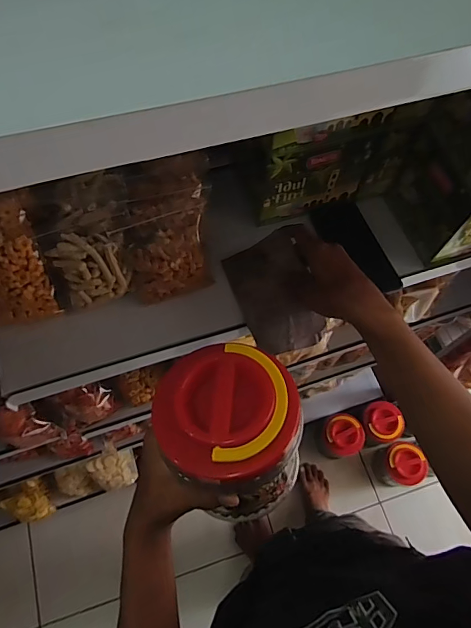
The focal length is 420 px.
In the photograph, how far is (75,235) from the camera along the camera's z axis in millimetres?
504

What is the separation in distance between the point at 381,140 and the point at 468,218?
149 millimetres

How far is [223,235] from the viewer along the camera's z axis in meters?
0.699

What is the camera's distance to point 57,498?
1.430 meters

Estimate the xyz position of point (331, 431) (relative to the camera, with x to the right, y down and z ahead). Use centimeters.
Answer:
(34.6, 42.3, 151.5)

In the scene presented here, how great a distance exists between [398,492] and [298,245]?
4.442ft

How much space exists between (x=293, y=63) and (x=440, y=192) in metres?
0.255

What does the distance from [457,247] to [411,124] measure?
179 mm

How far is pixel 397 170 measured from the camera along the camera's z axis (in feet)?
2.020

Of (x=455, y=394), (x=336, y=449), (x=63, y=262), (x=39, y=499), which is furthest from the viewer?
(x=336, y=449)

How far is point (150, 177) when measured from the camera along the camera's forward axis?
541 millimetres

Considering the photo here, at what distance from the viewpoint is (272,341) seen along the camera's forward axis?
0.561m

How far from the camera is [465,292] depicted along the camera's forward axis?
1015 mm

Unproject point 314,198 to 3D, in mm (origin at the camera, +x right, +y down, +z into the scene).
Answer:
(116, -171, 621)

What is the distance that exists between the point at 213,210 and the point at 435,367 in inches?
16.13

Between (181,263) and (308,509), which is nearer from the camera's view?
(181,263)

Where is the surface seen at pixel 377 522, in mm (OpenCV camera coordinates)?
(514, 757, 1530)

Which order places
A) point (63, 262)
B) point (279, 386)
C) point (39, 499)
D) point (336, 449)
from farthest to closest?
point (336, 449) > point (39, 499) > point (63, 262) > point (279, 386)

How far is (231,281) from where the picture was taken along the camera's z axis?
0.594 m

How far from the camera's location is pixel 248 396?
1.306ft

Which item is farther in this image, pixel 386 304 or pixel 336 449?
pixel 336 449

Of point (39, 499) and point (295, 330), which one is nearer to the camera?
point (295, 330)

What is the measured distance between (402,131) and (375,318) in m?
0.280
